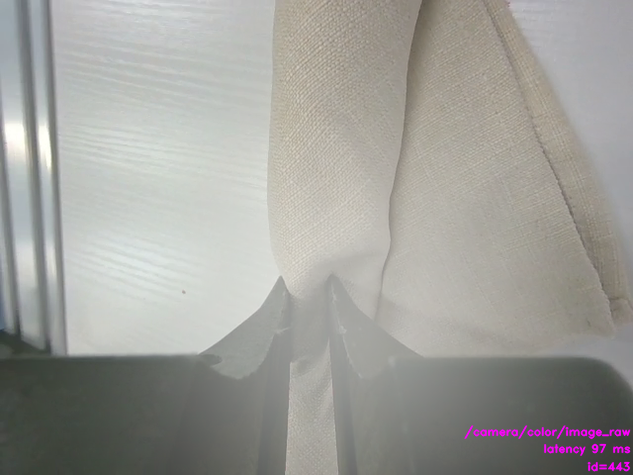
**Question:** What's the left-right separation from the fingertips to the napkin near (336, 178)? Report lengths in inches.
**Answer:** 0.4 in right.

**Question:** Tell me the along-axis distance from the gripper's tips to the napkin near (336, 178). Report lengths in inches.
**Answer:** 0.5 in.

